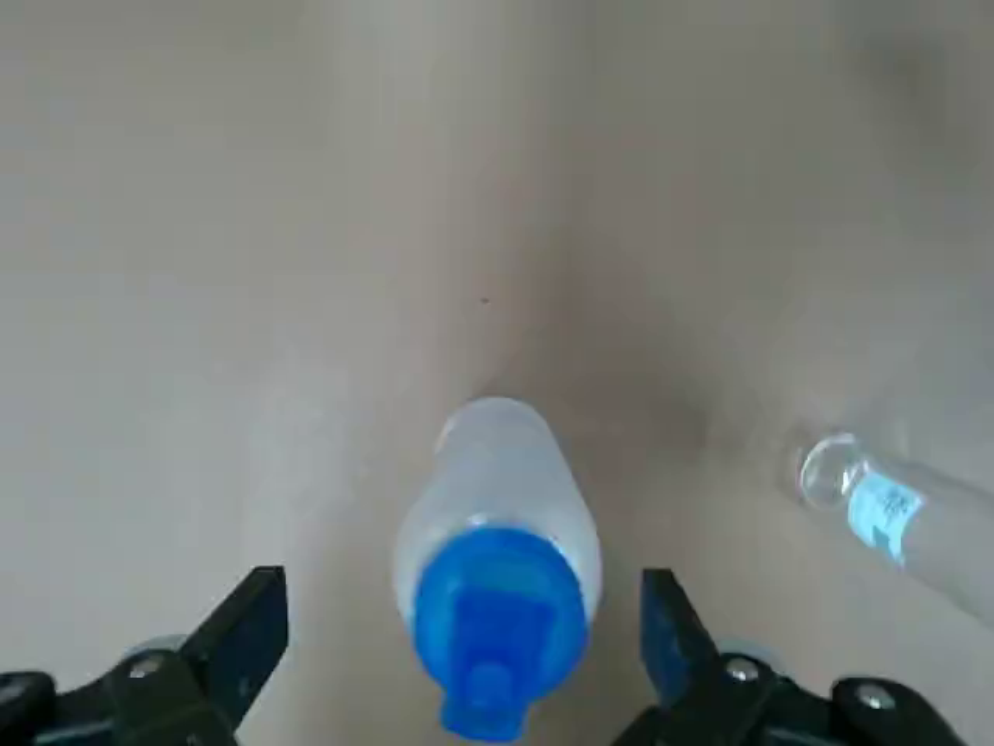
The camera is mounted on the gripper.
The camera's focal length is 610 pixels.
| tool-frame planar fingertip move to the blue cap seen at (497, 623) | 0.3 inches right, 0.5 inches down |
